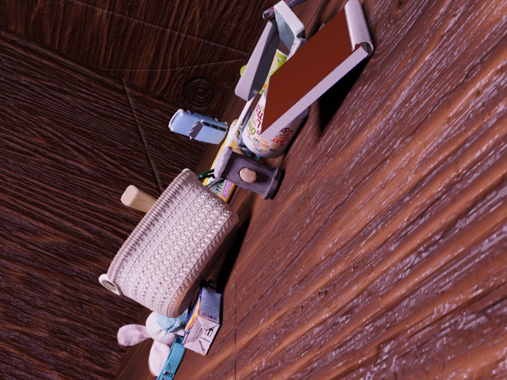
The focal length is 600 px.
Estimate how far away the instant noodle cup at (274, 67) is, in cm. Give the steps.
Edges: (286, 53), (258, 92)
Actual size ≈ 10.8 cm
Size in the image = √((286 - 258)² + (92 - 53)²) = 48 px
Distance from the camera = focal length × actual size / size in the image = 600 × 10.8 / 48 = 135.0 cm
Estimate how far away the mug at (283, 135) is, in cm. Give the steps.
Edges: (243, 143), (308, 108)
Actual size ≈ 11.6 cm
Size in the image = √((308 - 243)² + (143 - 108)²) = 74 px
Distance from the camera = focal length × actual size / size in the image = 600 × 11.6 / 74 = 94.1 cm
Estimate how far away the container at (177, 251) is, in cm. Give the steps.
Edges: (194, 172), (112, 292)
Actual size ≈ 25.0 cm
Size in the image = √((194 - 112)² + (292 - 172)²) = 145 px
Distance from the camera = focal length × actual size / size in the image = 600 × 25.0 / 145 = 103.4 cm
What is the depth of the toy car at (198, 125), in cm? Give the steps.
Edges: (170, 119), (225, 135)
Actual size ≈ 13.6 cm
Size in the image = √((225 - 170)² + (135 - 119)²) = 57 px
Distance from the camera = focal length × actual size / size in the image = 600 × 13.6 / 57 = 143.2 cm
